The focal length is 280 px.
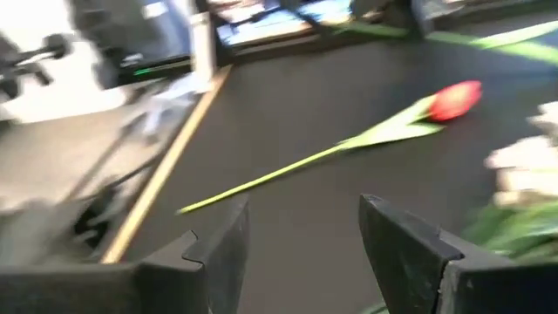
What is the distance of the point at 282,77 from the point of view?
0.487m

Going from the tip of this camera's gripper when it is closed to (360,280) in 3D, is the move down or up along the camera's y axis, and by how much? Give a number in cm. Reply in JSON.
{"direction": "down", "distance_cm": 7.2}

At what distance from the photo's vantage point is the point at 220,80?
539 millimetres

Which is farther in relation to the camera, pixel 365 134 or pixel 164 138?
pixel 164 138

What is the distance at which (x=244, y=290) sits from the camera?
219 mm

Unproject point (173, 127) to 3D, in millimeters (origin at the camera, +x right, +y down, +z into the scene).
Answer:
(-176, -45, 443)

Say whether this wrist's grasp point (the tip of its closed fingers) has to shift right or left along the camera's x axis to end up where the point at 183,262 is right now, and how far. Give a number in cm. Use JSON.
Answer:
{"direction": "left", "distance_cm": 3.2}

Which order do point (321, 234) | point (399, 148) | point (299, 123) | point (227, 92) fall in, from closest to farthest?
point (321, 234), point (399, 148), point (299, 123), point (227, 92)

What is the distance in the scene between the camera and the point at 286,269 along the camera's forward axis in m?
0.224

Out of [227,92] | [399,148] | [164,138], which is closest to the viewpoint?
[399,148]

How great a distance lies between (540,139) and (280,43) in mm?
445

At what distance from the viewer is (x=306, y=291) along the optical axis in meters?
0.207

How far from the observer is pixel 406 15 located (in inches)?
13.77

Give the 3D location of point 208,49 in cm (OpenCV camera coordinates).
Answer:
(-14.7, -20.6, 54.1)

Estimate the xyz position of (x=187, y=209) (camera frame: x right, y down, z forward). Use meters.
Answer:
(-0.102, 0.056, 0.295)

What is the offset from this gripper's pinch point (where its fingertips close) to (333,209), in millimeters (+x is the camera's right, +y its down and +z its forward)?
(33, 30, 148)

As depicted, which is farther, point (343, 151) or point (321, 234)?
point (343, 151)

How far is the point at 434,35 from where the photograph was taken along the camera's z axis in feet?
1.565

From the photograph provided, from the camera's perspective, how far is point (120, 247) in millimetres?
279

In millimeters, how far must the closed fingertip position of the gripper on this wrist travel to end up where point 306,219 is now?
152

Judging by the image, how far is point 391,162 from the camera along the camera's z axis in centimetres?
28.4

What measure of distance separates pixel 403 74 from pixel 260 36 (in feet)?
1.165

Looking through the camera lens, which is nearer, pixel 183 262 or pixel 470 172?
pixel 183 262

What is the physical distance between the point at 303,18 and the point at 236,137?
11.92 inches

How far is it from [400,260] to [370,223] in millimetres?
19

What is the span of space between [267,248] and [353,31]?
17.38 inches

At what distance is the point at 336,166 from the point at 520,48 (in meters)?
0.328
